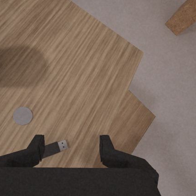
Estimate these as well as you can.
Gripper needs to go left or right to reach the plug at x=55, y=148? left
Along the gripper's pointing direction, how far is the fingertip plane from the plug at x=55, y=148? roughly 0.083 m
